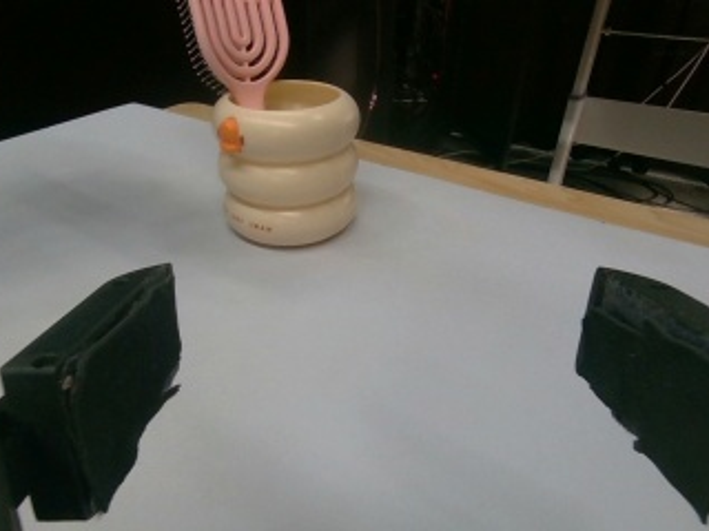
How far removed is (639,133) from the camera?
1.520 meters

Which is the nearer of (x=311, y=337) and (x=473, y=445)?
(x=473, y=445)

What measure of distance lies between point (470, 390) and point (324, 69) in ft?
4.824

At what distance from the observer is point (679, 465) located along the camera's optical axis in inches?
2.76

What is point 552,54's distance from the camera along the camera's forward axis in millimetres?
1645

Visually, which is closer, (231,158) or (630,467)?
(630,467)

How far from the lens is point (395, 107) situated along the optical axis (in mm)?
1785

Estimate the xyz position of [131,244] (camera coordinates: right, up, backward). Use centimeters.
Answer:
(-16.7, 1.6, -35.3)

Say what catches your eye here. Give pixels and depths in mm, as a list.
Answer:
- cup (289, 180): 316 mm
- brush (240, 49): 317 mm

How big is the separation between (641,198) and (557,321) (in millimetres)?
1833

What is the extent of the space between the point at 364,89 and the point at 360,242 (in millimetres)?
1364

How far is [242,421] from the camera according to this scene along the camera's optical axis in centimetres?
22.5

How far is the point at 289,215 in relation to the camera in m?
0.331

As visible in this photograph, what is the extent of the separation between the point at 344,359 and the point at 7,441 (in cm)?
20.8

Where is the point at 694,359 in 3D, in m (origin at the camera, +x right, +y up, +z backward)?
(0.045, -0.013, -0.066)

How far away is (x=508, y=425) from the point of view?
0.229 meters

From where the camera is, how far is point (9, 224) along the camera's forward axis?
0.374 meters

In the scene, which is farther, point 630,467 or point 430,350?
point 430,350
